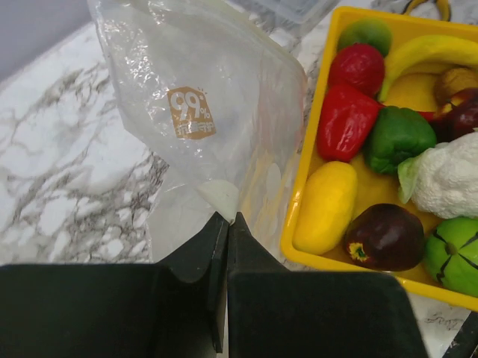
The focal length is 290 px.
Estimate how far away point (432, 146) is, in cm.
32.7
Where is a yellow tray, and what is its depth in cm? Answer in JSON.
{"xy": [377, 188], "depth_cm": 37.9}
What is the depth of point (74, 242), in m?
0.37
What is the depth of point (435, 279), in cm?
30.8
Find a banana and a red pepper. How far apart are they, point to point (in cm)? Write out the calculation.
Banana: pixel (444, 48), depth ≈ 37.9 cm
Red pepper: pixel (349, 113), depth ≈ 35.1 cm
Gap in the image plane ≈ 16.4 cm
Depth gap = 37.9 - 35.1 = 2.8 cm
Straight-line distance = √(gap in the image plane² + depth gap²) = √(16.4² + 2.8²) = 16.6 cm
